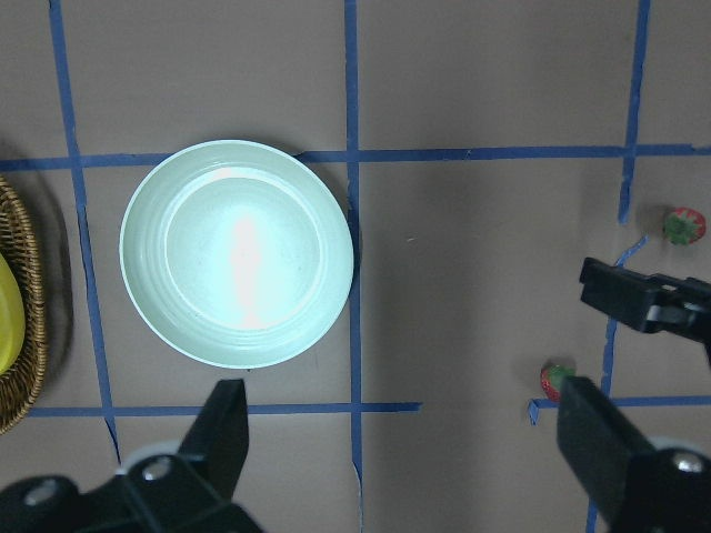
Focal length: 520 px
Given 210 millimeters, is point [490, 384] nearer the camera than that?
no
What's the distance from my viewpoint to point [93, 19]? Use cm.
41.8
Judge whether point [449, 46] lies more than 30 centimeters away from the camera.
yes
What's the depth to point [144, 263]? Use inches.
17.7
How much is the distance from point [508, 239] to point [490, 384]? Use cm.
14.1
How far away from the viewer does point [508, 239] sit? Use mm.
463
